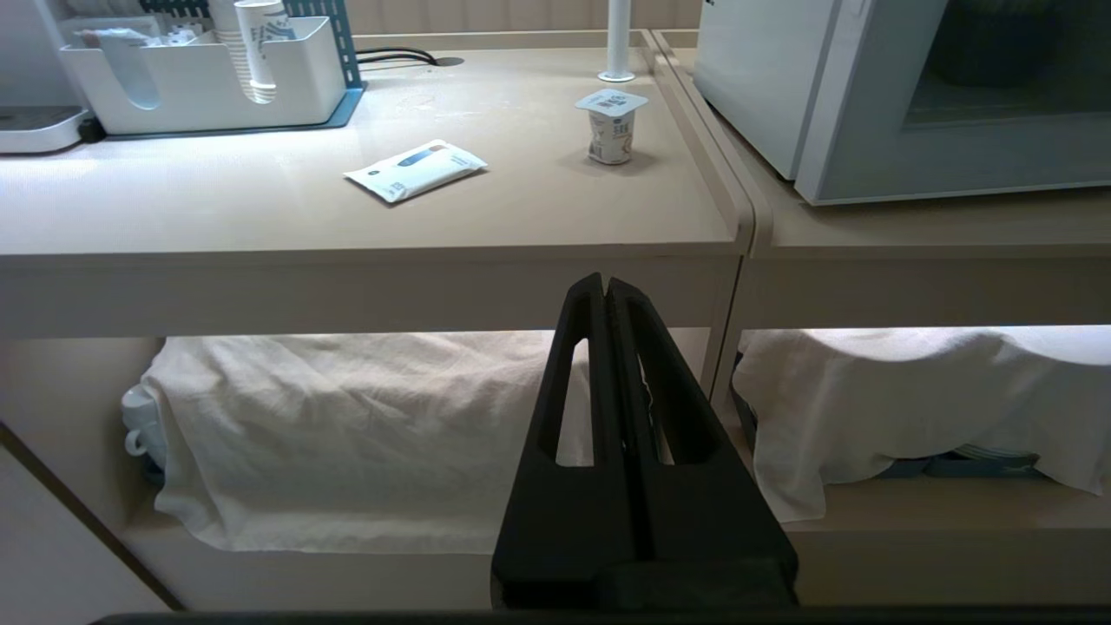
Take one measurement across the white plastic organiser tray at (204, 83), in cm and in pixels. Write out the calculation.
Real span ≈ 9.9 cm
Endpoints: (199, 44), (210, 129)
Span in the image = sqrt((210 - 199)^2 + (129 - 44)^2) = 86 px
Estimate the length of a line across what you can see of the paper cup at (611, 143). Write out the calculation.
Real span ≈ 4.9 cm
Endpoints: (611, 164), (612, 117)
Span in the image = sqrt((612 - 611)^2 + (164 - 117)^2) = 47 px
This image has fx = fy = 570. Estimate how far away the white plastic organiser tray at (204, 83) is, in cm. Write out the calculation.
Distance = focal length * real span / span in the image = 570 * 9.9 / 86 = 65.6 cm
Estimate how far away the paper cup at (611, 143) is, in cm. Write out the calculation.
Distance = focal length * real span / span in the image = 570 * 4.9 / 47 = 59.4 cm
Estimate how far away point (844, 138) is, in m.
0.478
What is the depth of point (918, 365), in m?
0.744
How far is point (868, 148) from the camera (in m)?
0.487
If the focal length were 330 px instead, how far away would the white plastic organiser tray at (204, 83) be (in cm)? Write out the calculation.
Distance = focal length * real span / span in the image = 330 * 9.9 / 86 = 38.0 cm
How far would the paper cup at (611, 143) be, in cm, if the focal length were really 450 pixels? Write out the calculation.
Distance = focal length * real span / span in the image = 450 * 4.9 / 47 = 46.9 cm
